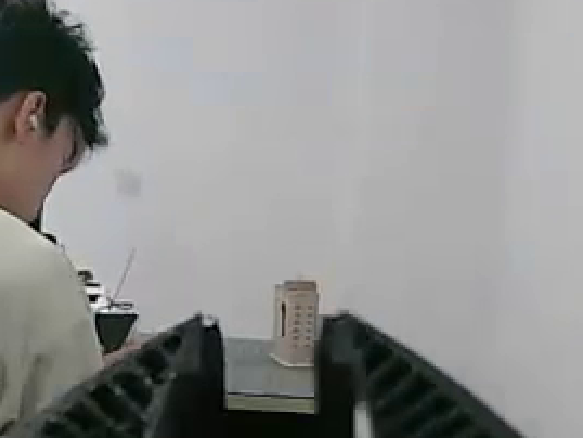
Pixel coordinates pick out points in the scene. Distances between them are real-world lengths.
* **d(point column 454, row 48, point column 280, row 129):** 2 feet
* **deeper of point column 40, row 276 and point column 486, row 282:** Point column 486, row 282
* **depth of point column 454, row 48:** 7 feet
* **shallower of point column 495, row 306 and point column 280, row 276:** Point column 495, row 306
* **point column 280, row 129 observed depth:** 9 feet
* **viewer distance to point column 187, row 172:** 9 feet
